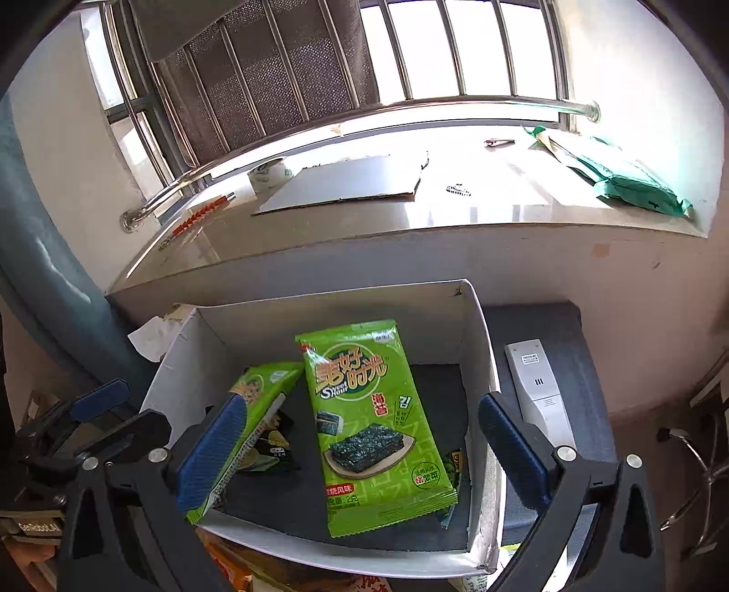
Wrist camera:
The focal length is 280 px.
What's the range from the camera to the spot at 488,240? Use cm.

26.9

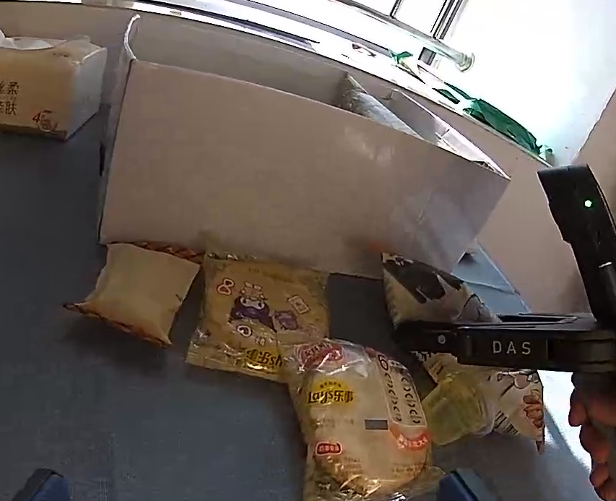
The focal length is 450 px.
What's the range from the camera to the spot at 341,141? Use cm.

26.4

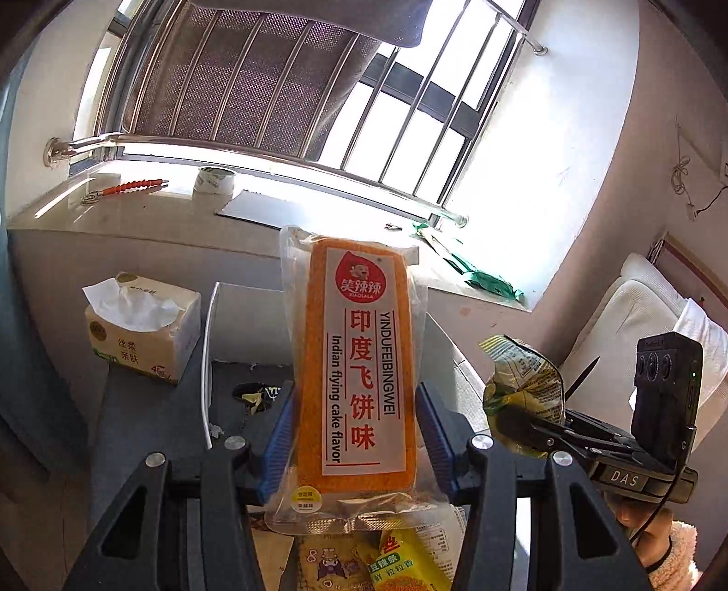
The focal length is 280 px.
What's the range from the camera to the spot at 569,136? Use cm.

58.2

